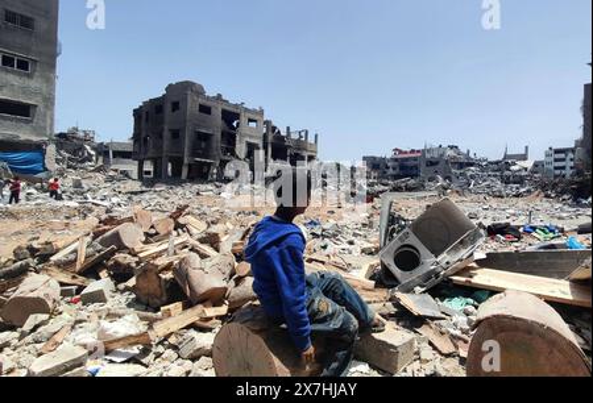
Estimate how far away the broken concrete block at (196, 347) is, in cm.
371.3
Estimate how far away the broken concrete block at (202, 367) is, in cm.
353.7
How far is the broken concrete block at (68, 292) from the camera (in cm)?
535.0
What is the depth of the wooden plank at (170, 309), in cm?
443.8
